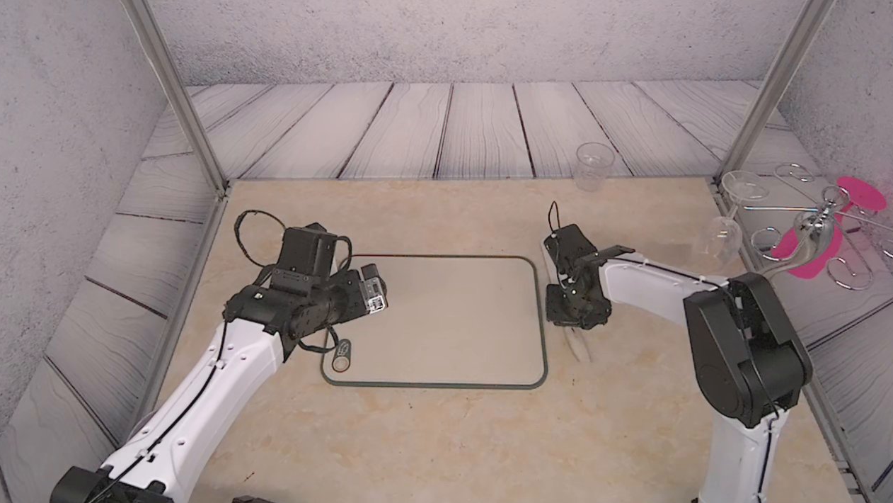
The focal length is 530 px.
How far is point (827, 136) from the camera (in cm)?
95.0
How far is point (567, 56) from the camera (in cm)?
103.9
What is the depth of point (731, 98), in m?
1.106
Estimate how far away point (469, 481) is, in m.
0.821
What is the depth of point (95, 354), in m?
0.839
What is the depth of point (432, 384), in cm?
91.4
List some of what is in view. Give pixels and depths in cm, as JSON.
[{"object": "clear plastic measuring cup", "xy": [594, 159], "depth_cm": 122.1}]
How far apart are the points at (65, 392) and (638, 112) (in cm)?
113.4
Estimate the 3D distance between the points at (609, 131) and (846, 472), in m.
0.730
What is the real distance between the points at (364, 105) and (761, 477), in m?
0.907
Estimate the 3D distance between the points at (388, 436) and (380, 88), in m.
0.658
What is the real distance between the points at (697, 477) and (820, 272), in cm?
41.0
